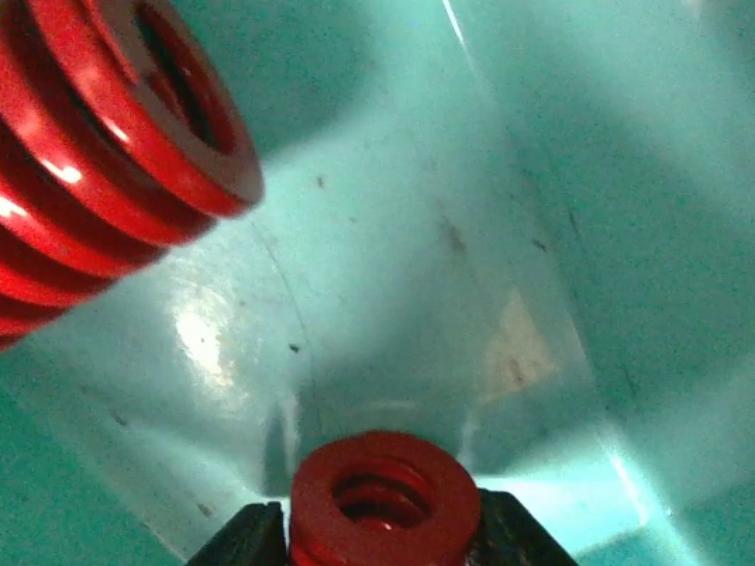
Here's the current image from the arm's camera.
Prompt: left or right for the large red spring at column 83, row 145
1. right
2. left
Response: 2

